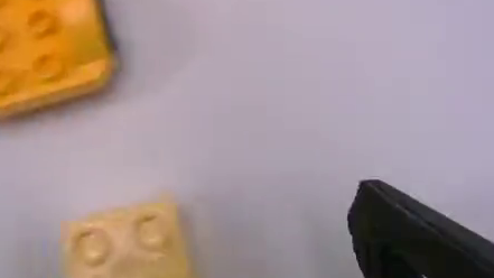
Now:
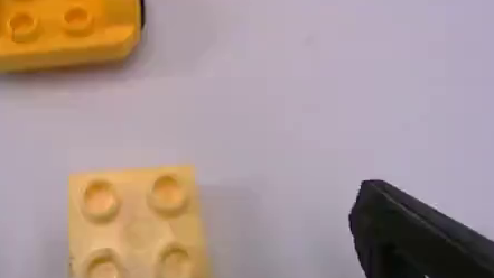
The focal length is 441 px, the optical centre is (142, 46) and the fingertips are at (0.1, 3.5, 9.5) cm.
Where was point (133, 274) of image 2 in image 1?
out of view
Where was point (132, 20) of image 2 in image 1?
[101, 55]
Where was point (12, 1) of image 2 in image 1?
out of view
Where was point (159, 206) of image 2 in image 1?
[145, 244]
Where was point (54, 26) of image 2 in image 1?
[25, 75]
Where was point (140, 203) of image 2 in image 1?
[127, 244]
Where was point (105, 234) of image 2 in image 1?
[99, 276]
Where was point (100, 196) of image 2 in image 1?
[91, 241]
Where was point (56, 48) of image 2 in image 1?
[32, 96]
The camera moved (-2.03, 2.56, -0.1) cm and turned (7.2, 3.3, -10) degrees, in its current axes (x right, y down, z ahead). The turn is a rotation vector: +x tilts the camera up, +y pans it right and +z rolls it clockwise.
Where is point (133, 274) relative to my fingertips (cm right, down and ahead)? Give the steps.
Same point in image 1: out of view, so can't triangulate
Depth by eye ~ 10.1 cm
Right of the camera = (x - centre x) * depth / focal length = (133 - 142) * 10.1 / 441 = -0.2 cm
Down from the camera = (y - centre y) * depth / focal length = (274 - 46) * 10.1 / 441 = 5.2 cm
Offset = (right, down, depth) - fingertips = (-0.2, 5.2, 10.1) - (0.1, 3.5, 9.5) = (-0.3, 1.7, 0.6) cm
Between the fingers? no
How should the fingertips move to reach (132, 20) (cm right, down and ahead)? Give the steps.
Same point in image 1: (101, 55)
Lens distortion: small
With the camera's turn undone = (101, 55) rotated by (-7.2, -3.3, 10) degrees = (69, 101)
Disparity in y = 101 - 20 = 81 px
Pixels from centre = 101 - 46 = 55 px
Depth = (focal length * move down - pixels from centre * move ahead) / disparity = (441 * 2.56 - 55 * (-0.1)) / 81 = (1128.96 - (-5.5)) / 81 = 1134.46 / 81 = 14.0 cm
Right of the camera = (x - centre x) * depth / focal length = (132 - 142) * 14.0 / 441 = -0.3 cm
Down from the camera = (y - centre y) * depth / focal length = (20 - 46) * 14.0 / 441 = -0.8 cm
Offset = (right, down, depth) - fingertips = (-0.3, -0.8, 14.0) - (0.1, 3.5, 9.5) = (-0.4, -4.3, 4.5) cm
Between the fingers? no
